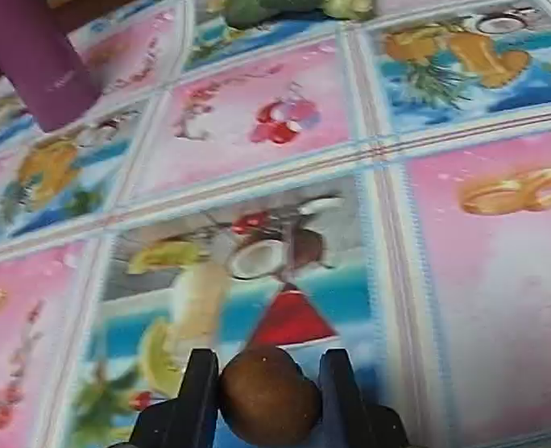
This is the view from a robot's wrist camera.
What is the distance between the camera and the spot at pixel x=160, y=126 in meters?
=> 0.321
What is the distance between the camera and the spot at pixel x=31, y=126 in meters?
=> 0.423
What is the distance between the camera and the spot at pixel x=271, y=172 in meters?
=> 0.241
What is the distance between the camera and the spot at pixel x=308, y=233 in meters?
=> 0.203
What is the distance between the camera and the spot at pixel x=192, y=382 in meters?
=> 0.104
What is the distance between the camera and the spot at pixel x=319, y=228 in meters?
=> 0.204
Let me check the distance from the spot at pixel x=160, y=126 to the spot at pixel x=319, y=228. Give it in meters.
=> 0.165
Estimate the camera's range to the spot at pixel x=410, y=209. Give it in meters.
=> 0.194
